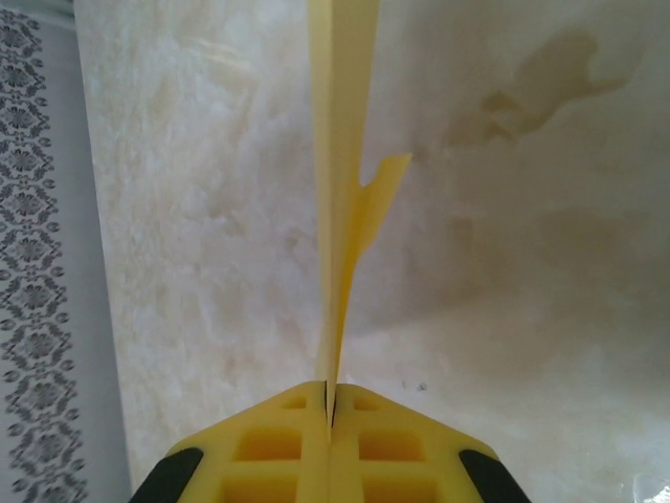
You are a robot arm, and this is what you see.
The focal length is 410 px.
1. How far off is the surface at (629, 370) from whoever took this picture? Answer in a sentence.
It's 12.7 centimeters away.
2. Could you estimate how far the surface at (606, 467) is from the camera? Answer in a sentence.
It's 13.3 centimeters away.
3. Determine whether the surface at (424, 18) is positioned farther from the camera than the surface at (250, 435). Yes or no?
Yes
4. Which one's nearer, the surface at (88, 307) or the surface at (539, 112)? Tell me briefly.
The surface at (539, 112), I think.
